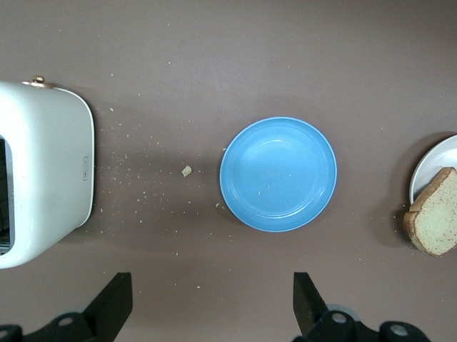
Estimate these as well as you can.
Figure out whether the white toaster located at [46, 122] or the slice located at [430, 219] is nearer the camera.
The white toaster sits closer.
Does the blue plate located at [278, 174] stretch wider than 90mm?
yes
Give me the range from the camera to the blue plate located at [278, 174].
Estimated at 480mm.
